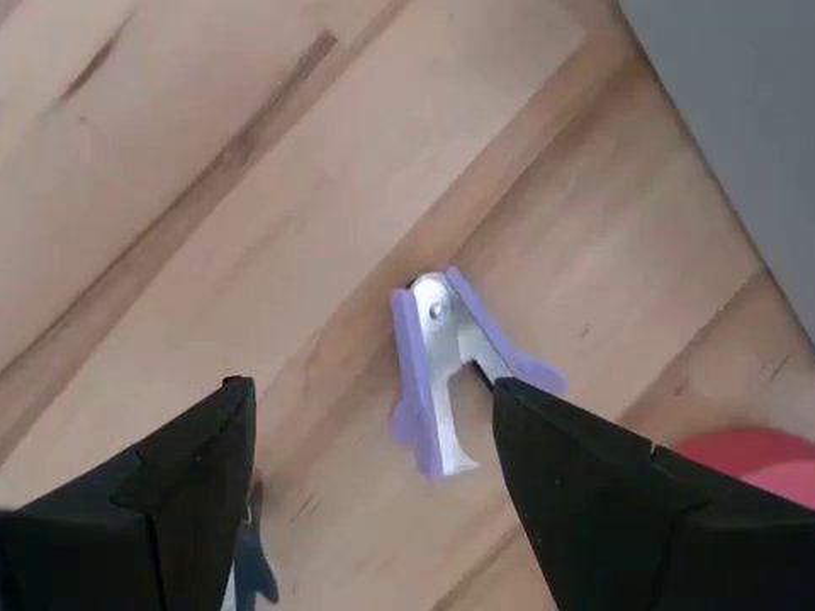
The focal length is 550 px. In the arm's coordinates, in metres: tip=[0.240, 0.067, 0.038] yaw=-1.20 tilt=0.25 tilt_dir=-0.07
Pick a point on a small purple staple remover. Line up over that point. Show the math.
Small purple staple remover: pixel (450, 367)
Where the gripper would land: (346, 358)
Gap right in the picture ≈ 0.025 m
Gap up in the picture ≈ 0.001 m
Picture right, in the arm's axes = (cos(yaw), sin(yaw)) = (cos(-1.20), sin(-1.20)) = (0.362, -0.932)
Picture up, in the arm's axes = (-sin(yaw), cos(yaw)) = (0.932, 0.362)
Move = gap right × picture right + gap up × picture up = 0.025 × (0.362, -0.932) + 0.001 × (0.932, 0.362) = (0.010, -0.023) m
Goal = tip + move = (0.240, 0.067) + (0.010, -0.023) = (0.250, 0.044) m
Length of the move = √(0.010² + (-0.023)²) = 0.025 m
Lined up before moving (within 0.02 m)? 0.025 ≥ 0.02, so no
